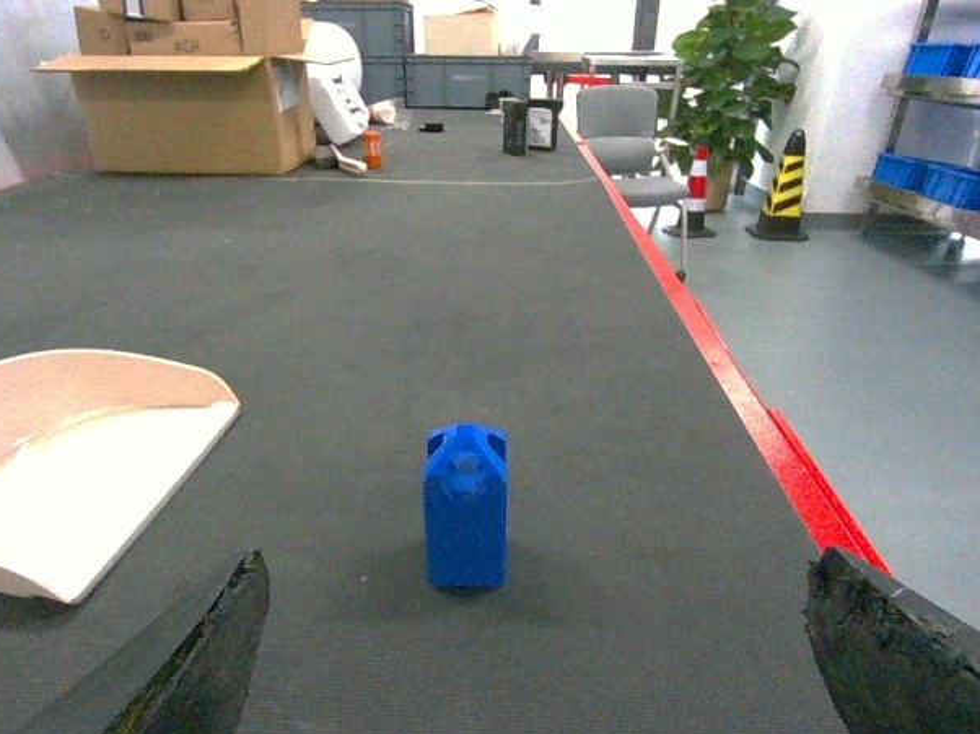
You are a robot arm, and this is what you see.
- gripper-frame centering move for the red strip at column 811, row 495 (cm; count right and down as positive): 22.6, 21.3
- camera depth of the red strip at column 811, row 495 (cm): 45.5
